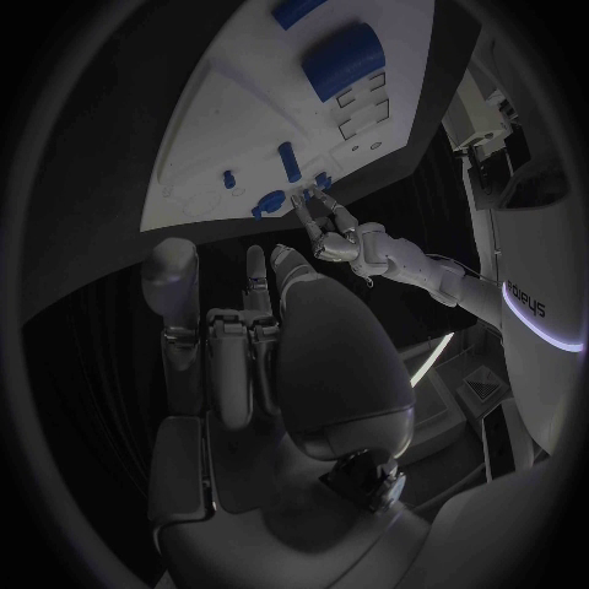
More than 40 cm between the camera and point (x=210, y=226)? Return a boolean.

false

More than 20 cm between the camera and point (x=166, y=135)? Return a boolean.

false

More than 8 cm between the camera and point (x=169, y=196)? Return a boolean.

true

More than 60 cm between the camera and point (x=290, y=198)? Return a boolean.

false

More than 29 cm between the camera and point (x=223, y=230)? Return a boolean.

true

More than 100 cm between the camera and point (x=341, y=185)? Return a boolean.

false

